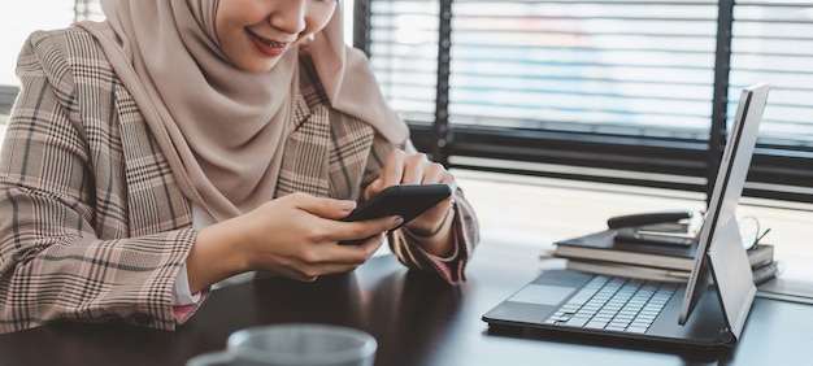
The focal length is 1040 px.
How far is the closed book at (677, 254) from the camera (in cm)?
167.7
